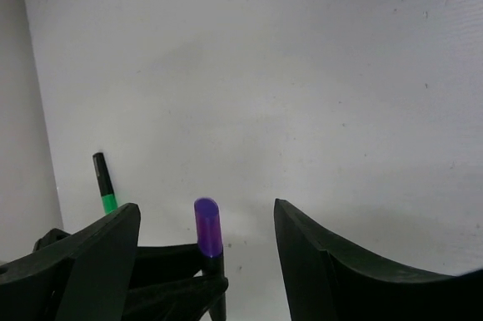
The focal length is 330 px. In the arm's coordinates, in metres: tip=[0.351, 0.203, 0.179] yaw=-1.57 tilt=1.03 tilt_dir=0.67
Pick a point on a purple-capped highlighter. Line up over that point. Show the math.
Purple-capped highlighter: at (208, 226)
Where the gripper would land: (353, 169)
Gap right in the picture ≈ -0.042 m
Gap up in the picture ≈ -0.028 m
Picture right, in the arm's axes = (cos(yaw), sin(yaw)) = (cos(-1.57), sin(-1.57)) = (0.001, -1.000)
Picture up, in the arm's axes = (-sin(yaw), cos(yaw)) = (1.000, 0.001)
Move = gap right × picture right + gap up × picture up = -0.042 × (0.001, -1.000) + (-0.028) × (1.000, 0.001) = (-0.028, 0.042) m
New position = tip + move = (0.351, 0.203) + (-0.028, 0.042) = (0.323, 0.245) m
Distance to move = √((-0.028)² + 0.042²) = 0.050 m
Lined up already (within 0.02 m)? 0.050 ≥ 0.02, so no
